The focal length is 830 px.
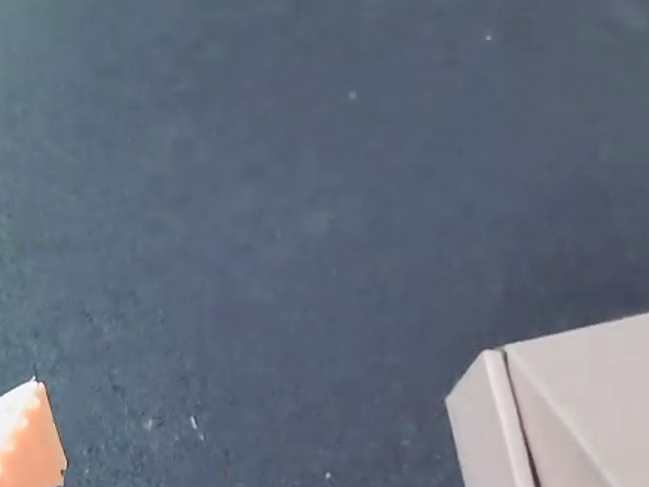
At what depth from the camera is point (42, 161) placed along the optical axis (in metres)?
0.387

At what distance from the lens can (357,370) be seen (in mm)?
351

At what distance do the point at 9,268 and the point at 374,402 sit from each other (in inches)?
7.18

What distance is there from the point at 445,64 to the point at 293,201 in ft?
0.359

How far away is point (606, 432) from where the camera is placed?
0.226m

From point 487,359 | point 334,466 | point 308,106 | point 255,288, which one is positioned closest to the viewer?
point 487,359

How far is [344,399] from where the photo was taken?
1.135 feet

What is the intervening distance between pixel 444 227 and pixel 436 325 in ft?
0.156

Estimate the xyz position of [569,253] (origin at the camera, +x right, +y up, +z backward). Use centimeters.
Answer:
(11.4, -0.4, -37.3)

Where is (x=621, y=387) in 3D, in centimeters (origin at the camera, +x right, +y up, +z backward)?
(9.3, -4.5, -24.2)

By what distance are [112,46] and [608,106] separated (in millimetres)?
264

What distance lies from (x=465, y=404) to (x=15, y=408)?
0.713 feet

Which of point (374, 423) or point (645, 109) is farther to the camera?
point (645, 109)

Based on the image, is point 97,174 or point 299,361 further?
point 97,174

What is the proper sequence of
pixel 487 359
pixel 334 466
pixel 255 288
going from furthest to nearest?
pixel 255 288 → pixel 334 466 → pixel 487 359

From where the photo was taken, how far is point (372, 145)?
1.286 ft

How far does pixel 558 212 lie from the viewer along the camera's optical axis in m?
0.381

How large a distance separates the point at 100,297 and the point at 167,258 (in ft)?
0.118

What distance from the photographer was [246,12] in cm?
42.1

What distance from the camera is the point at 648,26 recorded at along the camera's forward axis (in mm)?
428

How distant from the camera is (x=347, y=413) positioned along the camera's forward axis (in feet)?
1.128

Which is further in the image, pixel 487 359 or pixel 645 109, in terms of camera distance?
pixel 645 109

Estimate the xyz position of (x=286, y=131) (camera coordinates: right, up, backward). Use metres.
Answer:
(-0.019, 0.054, -0.394)
